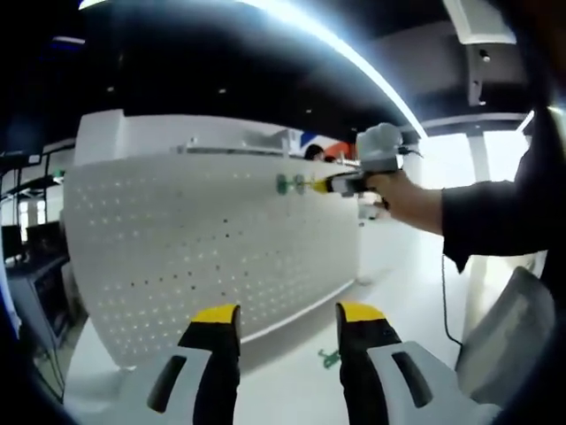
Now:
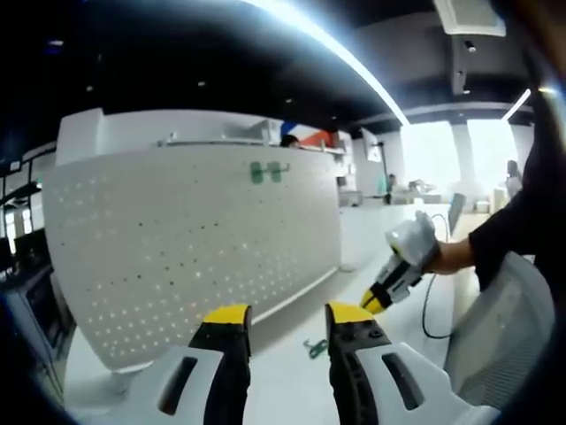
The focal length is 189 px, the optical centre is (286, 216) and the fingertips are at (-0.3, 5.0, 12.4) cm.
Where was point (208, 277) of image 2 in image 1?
[229, 284]
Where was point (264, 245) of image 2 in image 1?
[285, 255]
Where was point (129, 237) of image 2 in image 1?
[151, 241]
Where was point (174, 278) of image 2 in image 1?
[196, 283]
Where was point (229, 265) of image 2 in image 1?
[251, 273]
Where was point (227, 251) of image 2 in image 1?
[249, 260]
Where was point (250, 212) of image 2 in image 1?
[270, 222]
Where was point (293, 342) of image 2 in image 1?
[308, 351]
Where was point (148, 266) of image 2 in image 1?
[169, 269]
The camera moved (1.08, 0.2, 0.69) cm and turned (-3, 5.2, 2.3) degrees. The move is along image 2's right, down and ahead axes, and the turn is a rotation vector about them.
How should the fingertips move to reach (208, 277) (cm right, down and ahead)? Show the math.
Same point in image 1: (229, 284)
Lens distortion: small
Corrected for the turn = (229, 284) rotated by (3, -5.2, -2.3) degrees = (214, 278)
Parallax in x = 214 - 208 = 6 px, too small to triangulate
Estimated depth ≈ 29.8 cm
Right of the camera ≈ -13.6 cm
Down from the camera ≈ 10.7 cm
Offset = (right, down, depth) - fingertips = (-13.6, 10.7, 29.8) - (-0.3, 5.0, 12.4) = (-13.3, 5.7, 17.4) cm
Between the fingers? no
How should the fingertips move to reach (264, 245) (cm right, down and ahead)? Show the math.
Same point in image 1: (285, 255)
Lens distortion: small
Corrected for the turn = (285, 255) rotated by (3, -5.2, -2.3) degrees = (269, 245)
Parallax in x = 269 - 264 = 5 px, too small to triangulate
Estimated depth ≈ 38.4 cm
Right of the camera = (x - centre x) · depth / focal length = (264 - 286) · 38.4 / 189 = -4.5 cm
Down from the camera = (y - centre y) · depth / focal length = (245 - 216) · 38.4 / 189 = 5.9 cm
Offset = (right, down, depth) - fingertips = (-4.5, 5.9, 38.4) - (-0.3, 5.0, 12.4) = (-4.2, 0.9, 26.0) cm
Between the fingers? no
